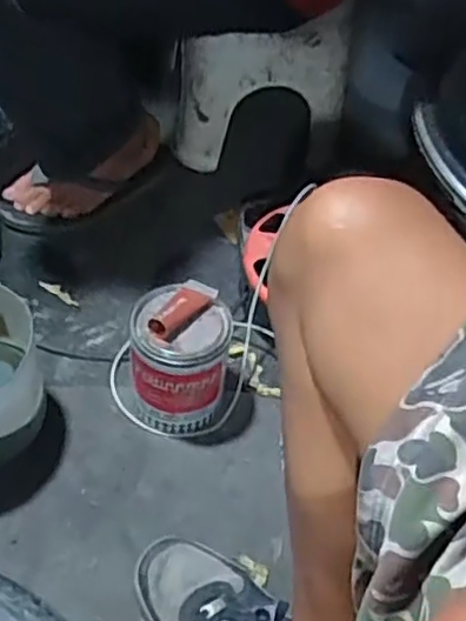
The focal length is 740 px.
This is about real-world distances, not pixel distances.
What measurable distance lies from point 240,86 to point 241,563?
63.5 centimetres

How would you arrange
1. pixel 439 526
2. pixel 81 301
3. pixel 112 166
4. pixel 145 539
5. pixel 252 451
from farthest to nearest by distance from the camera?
pixel 112 166, pixel 81 301, pixel 252 451, pixel 145 539, pixel 439 526

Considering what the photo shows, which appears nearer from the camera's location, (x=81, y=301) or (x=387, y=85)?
(x=81, y=301)

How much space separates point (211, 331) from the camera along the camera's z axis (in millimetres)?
757

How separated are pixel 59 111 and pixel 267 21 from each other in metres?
0.28

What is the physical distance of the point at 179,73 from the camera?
1.03 meters

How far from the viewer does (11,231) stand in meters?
0.99

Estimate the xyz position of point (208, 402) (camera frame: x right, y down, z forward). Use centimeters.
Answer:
(-2.6, 9.8, 78.3)

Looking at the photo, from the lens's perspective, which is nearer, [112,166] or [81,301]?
[81,301]

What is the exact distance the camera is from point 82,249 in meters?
1.03

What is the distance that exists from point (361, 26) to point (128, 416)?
1.954 ft

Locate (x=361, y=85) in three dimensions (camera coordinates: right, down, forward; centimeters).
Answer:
(18.0, -31.7, 108.6)

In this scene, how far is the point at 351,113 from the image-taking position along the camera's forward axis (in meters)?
1.11

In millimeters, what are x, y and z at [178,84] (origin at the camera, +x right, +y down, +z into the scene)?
(-78, -313, 1043)

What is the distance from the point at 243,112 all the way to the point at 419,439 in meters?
0.74

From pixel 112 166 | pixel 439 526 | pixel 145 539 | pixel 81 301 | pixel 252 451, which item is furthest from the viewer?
pixel 112 166

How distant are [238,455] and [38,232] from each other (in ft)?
1.39

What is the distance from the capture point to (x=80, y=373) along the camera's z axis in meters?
0.86

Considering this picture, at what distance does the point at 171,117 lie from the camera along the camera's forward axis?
1.07m

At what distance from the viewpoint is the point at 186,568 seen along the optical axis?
67.6 centimetres

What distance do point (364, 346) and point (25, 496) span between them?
474mm

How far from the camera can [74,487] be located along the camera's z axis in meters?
0.79

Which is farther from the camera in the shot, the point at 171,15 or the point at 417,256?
the point at 171,15
